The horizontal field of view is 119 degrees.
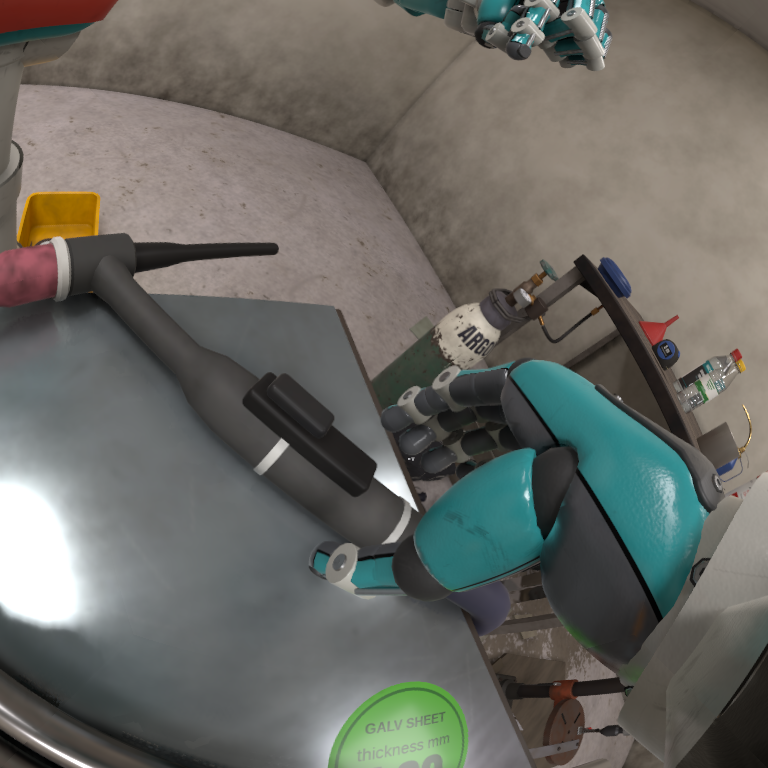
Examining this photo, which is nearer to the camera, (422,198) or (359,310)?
(359,310)

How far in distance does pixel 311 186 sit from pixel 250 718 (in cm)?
245.5

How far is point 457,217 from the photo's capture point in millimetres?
2304

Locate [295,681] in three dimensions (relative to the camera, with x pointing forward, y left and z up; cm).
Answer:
(8.9, 2.8, -9.5)

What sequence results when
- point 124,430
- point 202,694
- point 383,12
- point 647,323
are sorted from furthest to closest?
point 383,12, point 647,323, point 124,430, point 202,694

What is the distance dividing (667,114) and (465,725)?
8.104 feet

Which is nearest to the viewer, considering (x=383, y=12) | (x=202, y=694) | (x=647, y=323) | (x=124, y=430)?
(x=202, y=694)

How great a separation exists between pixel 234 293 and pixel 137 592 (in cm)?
137.6

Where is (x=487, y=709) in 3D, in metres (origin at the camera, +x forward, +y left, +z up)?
(0.118, -0.047, -0.148)

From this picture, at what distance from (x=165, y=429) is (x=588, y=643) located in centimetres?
12.5

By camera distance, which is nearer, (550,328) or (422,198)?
(550,328)

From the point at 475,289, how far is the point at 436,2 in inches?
85.31

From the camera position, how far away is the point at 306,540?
120mm

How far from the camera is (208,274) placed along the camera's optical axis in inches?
49.55

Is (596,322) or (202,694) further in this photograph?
(596,322)

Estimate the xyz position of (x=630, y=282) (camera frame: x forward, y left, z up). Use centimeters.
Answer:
(156.4, -126.6, 52.1)

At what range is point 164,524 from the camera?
0.305 feet

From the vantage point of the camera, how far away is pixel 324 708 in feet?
0.29

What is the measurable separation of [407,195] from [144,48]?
221.3cm

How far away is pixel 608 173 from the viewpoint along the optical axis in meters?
1.55

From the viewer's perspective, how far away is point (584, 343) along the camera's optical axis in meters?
1.78

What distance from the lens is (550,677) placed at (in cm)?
120.9

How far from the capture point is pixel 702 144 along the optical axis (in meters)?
1.12
